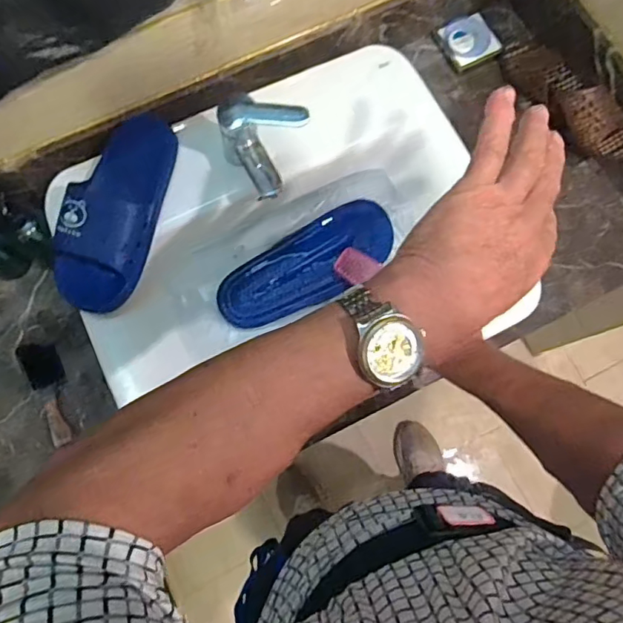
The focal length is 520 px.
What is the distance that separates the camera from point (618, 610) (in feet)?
0.83

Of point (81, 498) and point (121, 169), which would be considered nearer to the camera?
point (81, 498)

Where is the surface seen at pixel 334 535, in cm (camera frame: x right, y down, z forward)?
(1.9, 18.7, 43.8)

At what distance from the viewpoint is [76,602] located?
22.0 centimetres

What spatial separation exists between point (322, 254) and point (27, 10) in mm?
423

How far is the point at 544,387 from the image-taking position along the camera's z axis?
47.2cm

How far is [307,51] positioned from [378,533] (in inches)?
26.74

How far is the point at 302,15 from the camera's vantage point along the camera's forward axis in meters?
0.74

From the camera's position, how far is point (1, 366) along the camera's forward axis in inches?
28.34

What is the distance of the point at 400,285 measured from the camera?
30.4 cm

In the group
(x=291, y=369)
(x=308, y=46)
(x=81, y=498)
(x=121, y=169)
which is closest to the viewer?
(x=81, y=498)

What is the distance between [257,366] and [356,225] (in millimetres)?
504

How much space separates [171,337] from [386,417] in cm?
82.4

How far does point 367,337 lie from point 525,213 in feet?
0.45

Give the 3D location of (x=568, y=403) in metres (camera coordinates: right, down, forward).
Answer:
(0.223, 0.080, 0.455)

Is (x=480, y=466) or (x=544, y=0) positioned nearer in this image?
(x=544, y=0)

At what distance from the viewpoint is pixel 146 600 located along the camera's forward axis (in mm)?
242

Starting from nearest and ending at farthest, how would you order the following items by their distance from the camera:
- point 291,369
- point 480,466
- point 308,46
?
point 291,369 → point 308,46 → point 480,466

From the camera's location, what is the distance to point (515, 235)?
1.050 ft

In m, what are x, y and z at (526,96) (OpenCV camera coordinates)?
(0.350, -0.350, 0.855)

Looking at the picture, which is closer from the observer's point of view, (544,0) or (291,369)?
(291,369)

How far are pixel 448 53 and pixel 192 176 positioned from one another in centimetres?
48.8

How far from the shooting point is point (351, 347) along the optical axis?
0.29 meters
